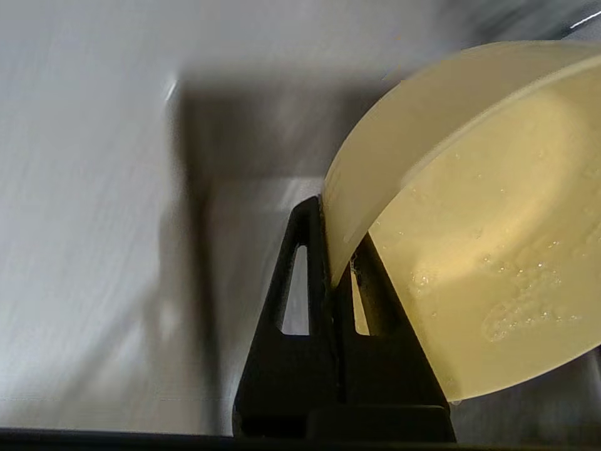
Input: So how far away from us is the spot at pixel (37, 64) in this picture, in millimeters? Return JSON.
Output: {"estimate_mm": 241}
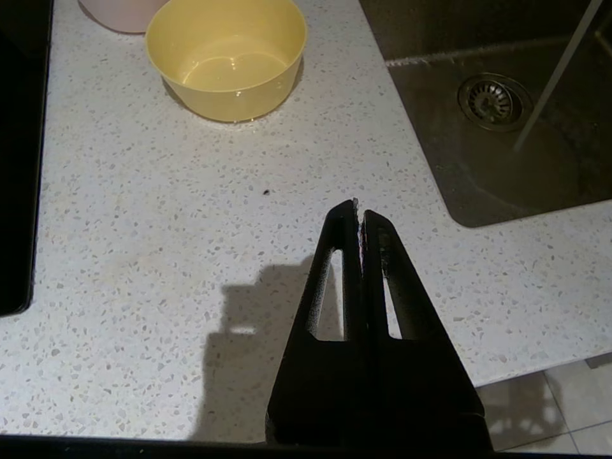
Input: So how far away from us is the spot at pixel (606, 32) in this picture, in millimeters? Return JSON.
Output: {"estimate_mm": 655}
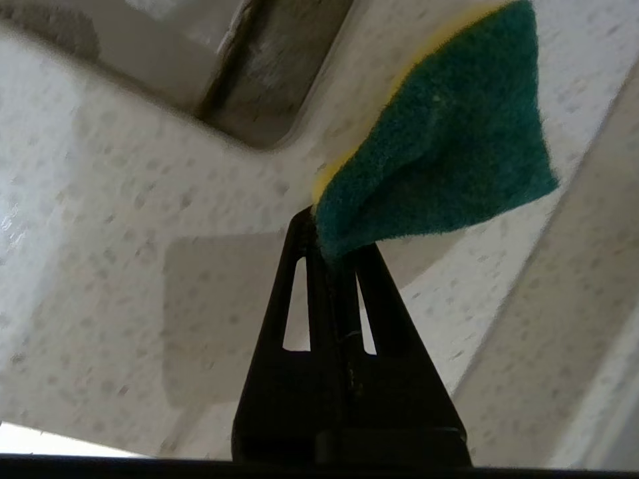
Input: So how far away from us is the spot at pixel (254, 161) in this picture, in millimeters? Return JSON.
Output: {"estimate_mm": 130}
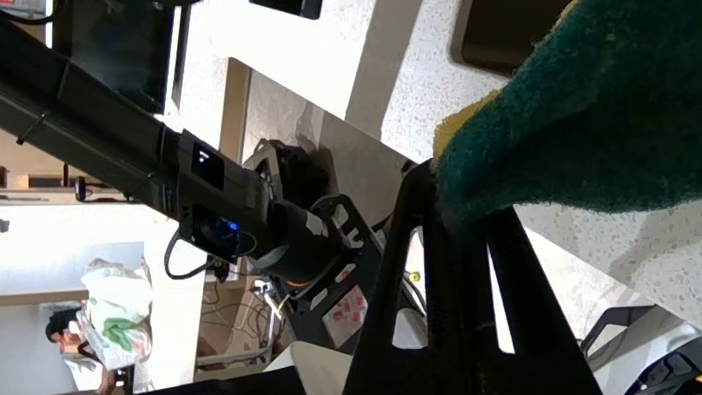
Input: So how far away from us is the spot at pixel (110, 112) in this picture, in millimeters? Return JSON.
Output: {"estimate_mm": 496}
